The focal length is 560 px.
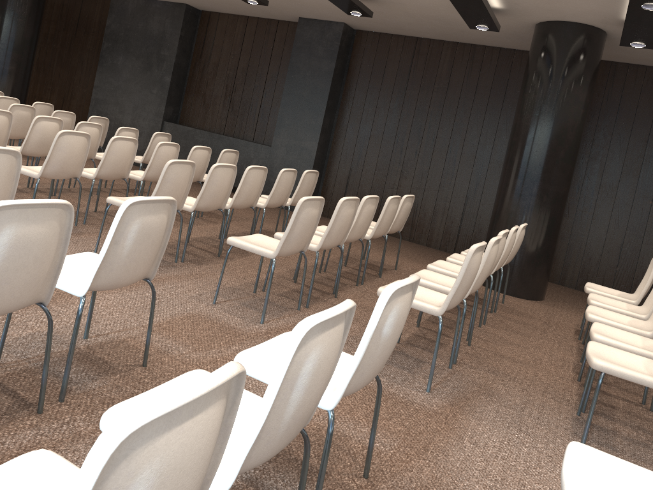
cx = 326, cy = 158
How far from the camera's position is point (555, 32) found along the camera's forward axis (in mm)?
6307

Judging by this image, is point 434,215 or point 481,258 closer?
point 481,258

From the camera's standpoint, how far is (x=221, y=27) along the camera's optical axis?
10414 millimetres

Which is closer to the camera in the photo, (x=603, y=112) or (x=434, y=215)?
(x=603, y=112)

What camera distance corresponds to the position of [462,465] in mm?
2539

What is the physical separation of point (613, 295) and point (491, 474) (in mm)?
3326

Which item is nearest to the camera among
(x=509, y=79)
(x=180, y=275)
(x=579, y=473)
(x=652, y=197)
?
(x=579, y=473)

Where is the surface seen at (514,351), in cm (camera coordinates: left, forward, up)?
(-147, 436, -150)

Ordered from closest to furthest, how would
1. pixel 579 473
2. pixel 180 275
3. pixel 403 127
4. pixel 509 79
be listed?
pixel 579 473, pixel 180 275, pixel 509 79, pixel 403 127

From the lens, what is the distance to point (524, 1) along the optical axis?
19.3 feet

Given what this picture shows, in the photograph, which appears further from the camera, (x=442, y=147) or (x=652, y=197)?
(x=442, y=147)

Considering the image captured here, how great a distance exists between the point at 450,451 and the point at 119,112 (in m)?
9.67

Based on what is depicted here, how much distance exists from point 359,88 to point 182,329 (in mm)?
6346

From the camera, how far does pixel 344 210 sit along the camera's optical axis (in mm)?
4389

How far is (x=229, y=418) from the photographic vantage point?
1084mm

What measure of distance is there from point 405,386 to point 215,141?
23.8 ft

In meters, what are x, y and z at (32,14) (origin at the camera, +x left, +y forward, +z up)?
(5.57, 10.58, 2.72)

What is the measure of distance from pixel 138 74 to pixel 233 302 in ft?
25.3

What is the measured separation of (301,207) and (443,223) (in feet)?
16.7

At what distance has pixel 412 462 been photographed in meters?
2.47

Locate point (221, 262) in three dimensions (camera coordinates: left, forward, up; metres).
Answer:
(0.95, 5.09, -0.95)

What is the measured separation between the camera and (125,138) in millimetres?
5542

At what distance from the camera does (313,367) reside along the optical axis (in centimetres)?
140
